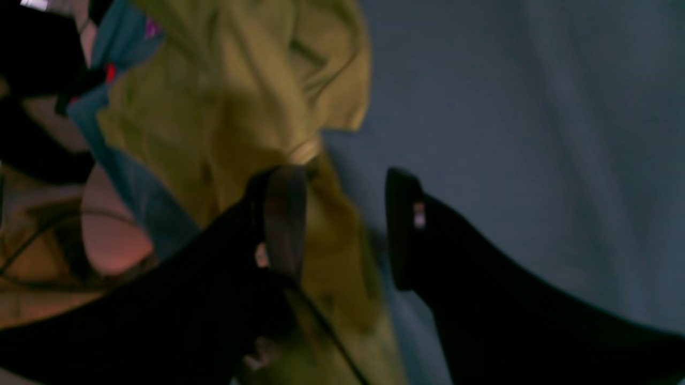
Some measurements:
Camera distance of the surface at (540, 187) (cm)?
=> I'd estimate 13.1 cm.
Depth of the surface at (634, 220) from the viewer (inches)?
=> It's roughly 4.5 in from the lens.
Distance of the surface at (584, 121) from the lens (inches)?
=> I'd estimate 5.0 in.
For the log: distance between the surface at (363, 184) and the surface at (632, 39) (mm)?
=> About 136 mm apart.
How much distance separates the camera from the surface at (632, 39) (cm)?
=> Somewhere near 12.1 cm.
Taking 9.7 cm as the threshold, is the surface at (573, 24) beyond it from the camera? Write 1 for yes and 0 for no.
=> 1
